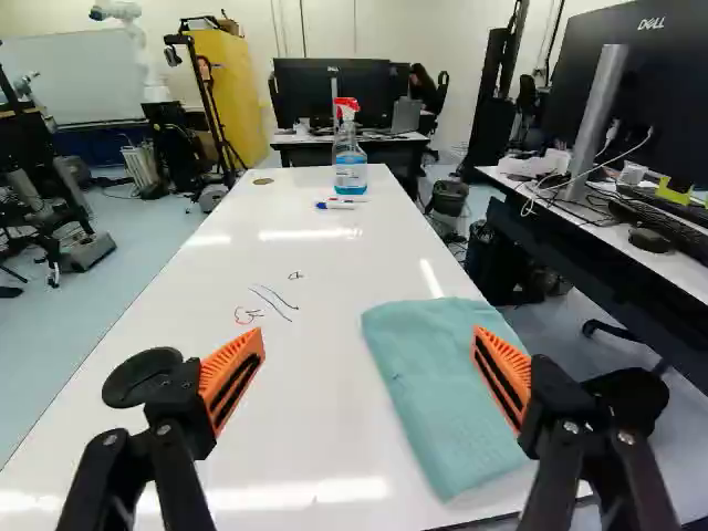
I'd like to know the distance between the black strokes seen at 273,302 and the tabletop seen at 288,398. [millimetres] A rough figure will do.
184

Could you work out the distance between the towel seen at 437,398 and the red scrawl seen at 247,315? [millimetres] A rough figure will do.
308

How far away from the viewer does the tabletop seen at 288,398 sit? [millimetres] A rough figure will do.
310

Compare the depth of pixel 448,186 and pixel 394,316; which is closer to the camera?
pixel 394,316

